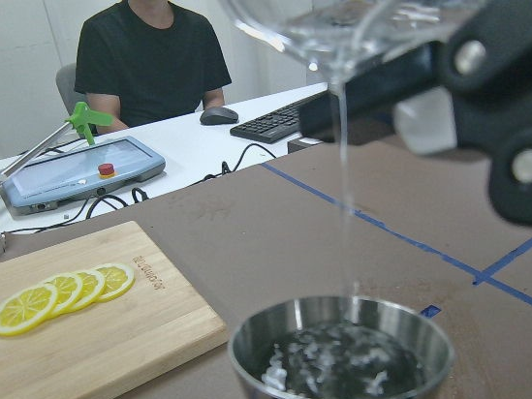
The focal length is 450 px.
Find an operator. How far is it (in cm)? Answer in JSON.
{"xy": [152, 58], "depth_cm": 146.3}
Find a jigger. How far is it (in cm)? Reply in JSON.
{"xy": [341, 383], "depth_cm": 11.5}
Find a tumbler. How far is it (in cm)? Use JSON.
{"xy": [351, 23], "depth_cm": 9.5}
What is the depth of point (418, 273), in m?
0.46
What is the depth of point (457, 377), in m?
0.34
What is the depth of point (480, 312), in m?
0.40
